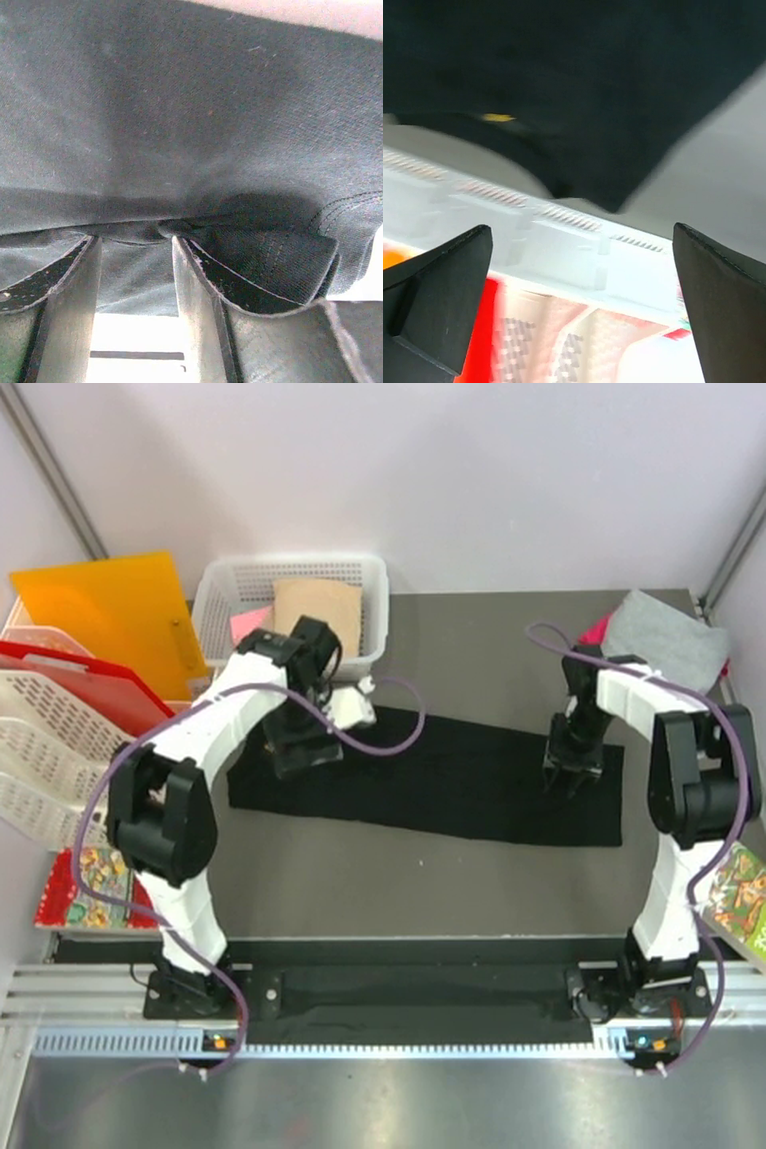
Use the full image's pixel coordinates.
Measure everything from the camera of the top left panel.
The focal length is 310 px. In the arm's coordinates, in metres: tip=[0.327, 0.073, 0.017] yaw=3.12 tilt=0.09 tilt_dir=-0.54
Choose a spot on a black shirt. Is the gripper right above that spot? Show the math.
Black shirt: pixel (130, 103)
Spot straight below the gripper: (137, 236)
Error right in the image: about -0.003 m
Error up in the image: about 0.072 m
Image right, in the arm's axes = (cos(yaw), sin(yaw)) = (cos(3.12), sin(3.12)) = (-1.000, 0.022)
Image up, in the arm's axes = (-sin(yaw), cos(yaw)) = (-0.022, -1.000)
Move = error right * image right + error up * image up = -0.003 * (-1.000, 0.022) + 0.072 * (-0.022, -1.000) = (0.001, -0.072) m
New position = tip + move = (0.327, 0.073) + (0.001, -0.072) = (0.328, 0.001) m
Length of the move = sqrt(0.001^2 + (-0.072)^2) = 0.072 m
Lined up (within 0.02 m)? 0.072 >= 0.02, so no
